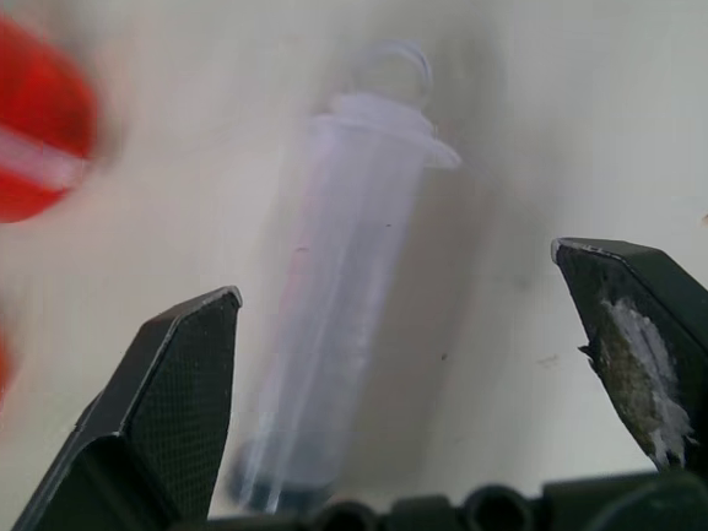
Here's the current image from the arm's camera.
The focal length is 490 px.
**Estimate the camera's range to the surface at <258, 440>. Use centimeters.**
13.9 centimeters

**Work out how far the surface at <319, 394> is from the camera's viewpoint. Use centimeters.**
13.8 centimeters

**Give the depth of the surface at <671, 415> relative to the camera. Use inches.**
2.7 inches

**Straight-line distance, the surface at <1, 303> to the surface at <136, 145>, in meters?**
0.075 meters

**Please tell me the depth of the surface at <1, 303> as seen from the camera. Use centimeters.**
17.2 centimeters

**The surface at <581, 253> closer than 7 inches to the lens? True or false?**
true

